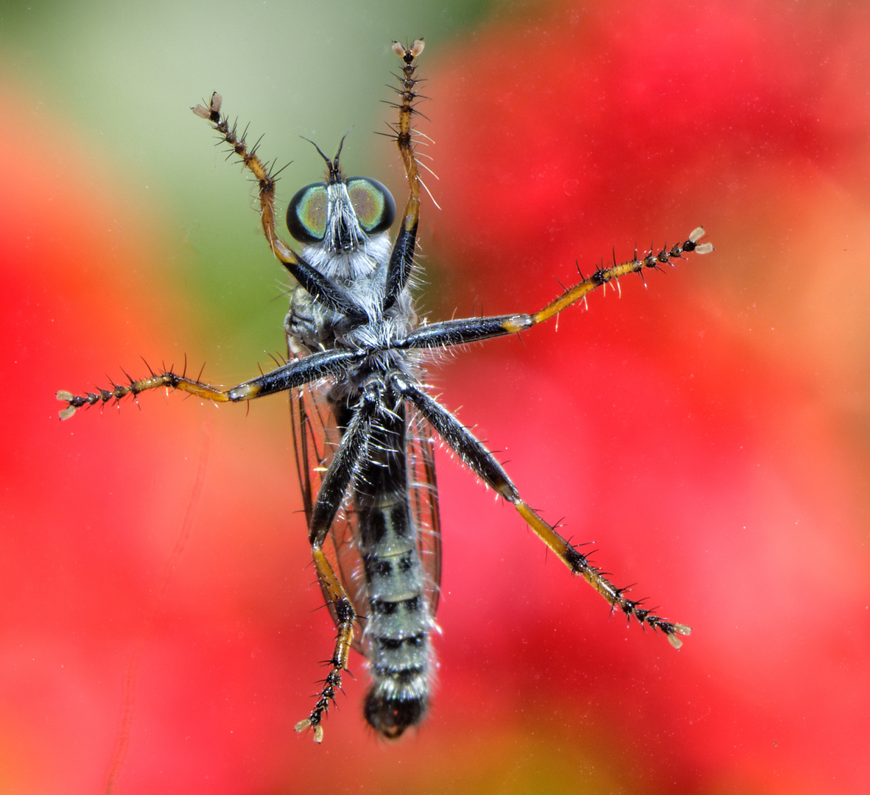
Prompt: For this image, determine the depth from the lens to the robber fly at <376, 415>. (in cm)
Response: Approximately 3.1cm

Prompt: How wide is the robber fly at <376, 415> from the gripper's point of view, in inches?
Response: Approximately 0.7in

